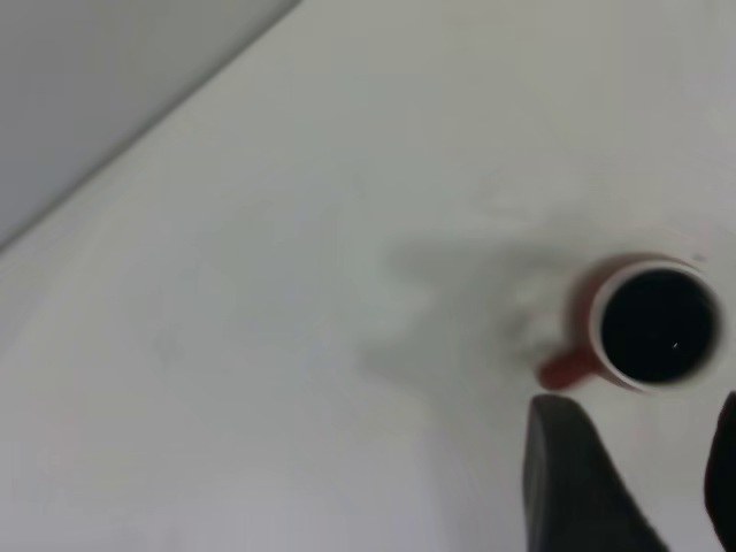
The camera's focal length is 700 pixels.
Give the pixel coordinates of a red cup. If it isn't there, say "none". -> (598, 303)
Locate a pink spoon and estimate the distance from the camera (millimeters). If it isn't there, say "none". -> none
